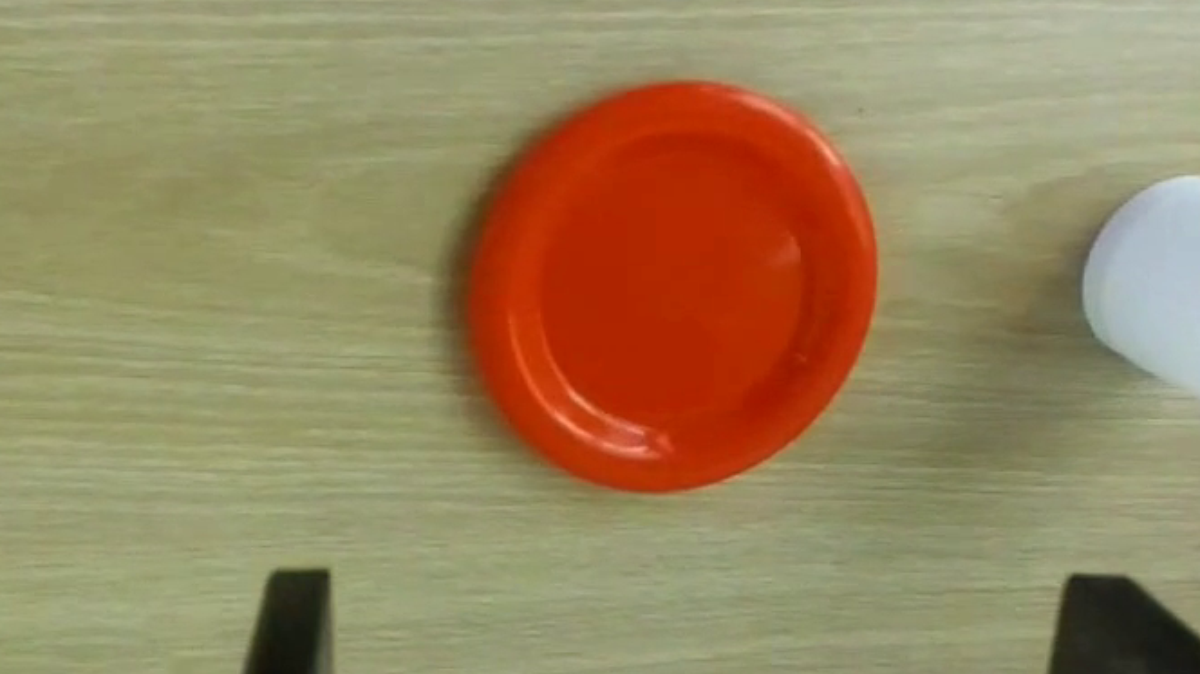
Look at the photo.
> Teleop here, how wide is the orange plate seen at column 675, row 279 so I can set the jaws? Reply in plain English.
Looks like 0.136 m.
